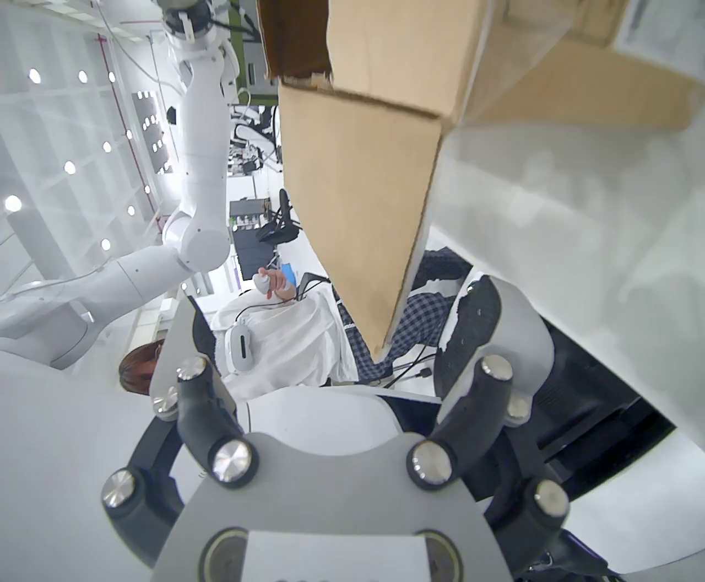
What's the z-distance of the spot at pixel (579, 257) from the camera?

Roughly 18.3cm

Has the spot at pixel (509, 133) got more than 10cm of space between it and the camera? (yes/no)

Yes

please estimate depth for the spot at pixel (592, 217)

Roughly 16.8cm

